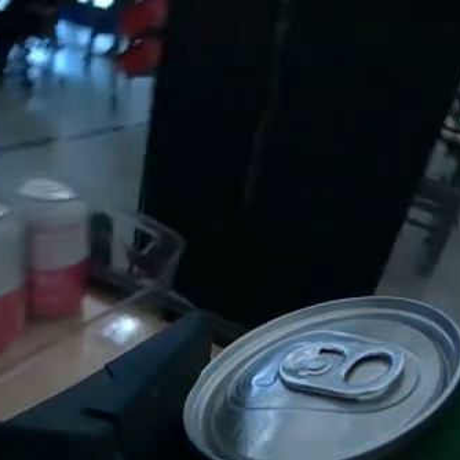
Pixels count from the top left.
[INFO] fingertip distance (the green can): 0.029 m
